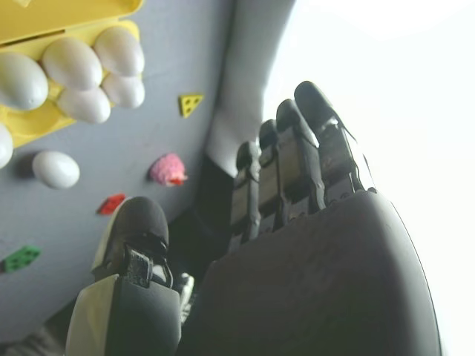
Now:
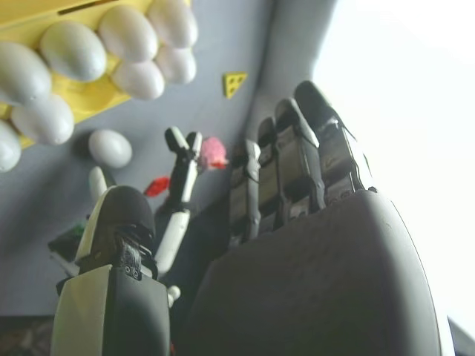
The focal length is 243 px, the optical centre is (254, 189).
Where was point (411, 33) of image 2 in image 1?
[345, 68]
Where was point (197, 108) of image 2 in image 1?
[151, 128]
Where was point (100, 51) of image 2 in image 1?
[42, 80]
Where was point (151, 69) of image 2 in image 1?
[97, 95]
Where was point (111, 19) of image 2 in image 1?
[55, 51]
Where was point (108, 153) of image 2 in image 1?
[54, 173]
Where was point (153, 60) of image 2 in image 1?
[99, 87]
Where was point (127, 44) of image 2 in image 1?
[70, 74]
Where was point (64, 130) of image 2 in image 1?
[3, 155]
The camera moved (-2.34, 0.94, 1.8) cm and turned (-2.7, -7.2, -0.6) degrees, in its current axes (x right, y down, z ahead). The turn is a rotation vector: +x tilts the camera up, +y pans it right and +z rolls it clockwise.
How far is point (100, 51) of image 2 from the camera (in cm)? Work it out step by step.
In image 1: (42, 80)
Lens distortion: small
With the camera's turn undone = (42, 80) rotated by (2.7, 7.2, 0.6) degrees = (88, 75)
Parallax in y = 75 − 51 = 24 px
Pixels from centre = 75 − 189 = -114 px
Depth = (focal length × move down − pixels from centre × move ahead) ÷ parallax = (243 × 0.94 − (-114) × 1.8) ÷ 24 = (228.42 − (-205.2)) ÷ 24 = 433.62 ÷ 24 = 18.1 cm
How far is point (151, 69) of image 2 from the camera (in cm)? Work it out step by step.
In image 1: (97, 95)
Lens distortion: small
With the camera's turn undone = (97, 95) rotated by (2.7, 7.2, 0.6) degrees = (136, 87)
Parallax in y = 87 − 69 = 18 px
Pixels from centre = 87 − 189 = -102 px
Depth = (focal length × move down − pixels from centre × move ahead) ÷ parallax = (243 × 0.94 − (-102) × 1.8) ÷ 18 = (228.42 − (-183.6)) ÷ 18 = 412.02 ÷ 18 = 22.9 cm
